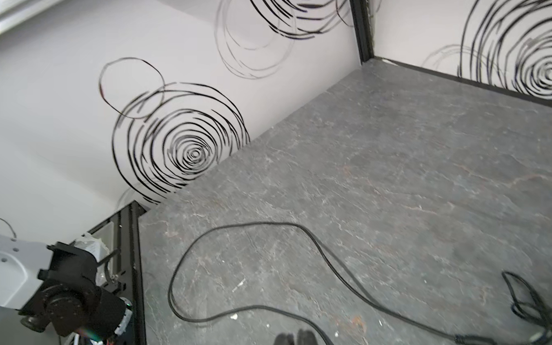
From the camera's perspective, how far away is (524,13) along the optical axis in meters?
0.43

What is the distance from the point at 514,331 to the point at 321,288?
20.6cm

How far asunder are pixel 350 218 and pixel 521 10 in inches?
16.63

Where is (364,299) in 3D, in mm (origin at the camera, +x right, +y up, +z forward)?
(110, -148, 325)

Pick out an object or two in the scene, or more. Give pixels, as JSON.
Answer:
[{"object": "black cable", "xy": [476, 342]}]

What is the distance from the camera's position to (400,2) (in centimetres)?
63.9

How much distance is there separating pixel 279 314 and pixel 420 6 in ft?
2.12

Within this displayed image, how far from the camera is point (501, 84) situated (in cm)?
50.6

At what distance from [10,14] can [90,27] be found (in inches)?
4.13

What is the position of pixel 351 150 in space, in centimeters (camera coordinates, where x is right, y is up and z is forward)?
(14.6, 3.8, 52.1)

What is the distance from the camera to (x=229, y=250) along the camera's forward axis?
1.547 ft

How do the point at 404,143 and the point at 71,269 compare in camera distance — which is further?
the point at 404,143

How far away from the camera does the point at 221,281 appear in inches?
17.06

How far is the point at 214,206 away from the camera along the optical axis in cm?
57.3

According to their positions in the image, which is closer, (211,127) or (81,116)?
(81,116)

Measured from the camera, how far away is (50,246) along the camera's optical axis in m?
0.38

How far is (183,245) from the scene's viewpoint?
52.7 cm

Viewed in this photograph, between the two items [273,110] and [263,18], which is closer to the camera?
[263,18]
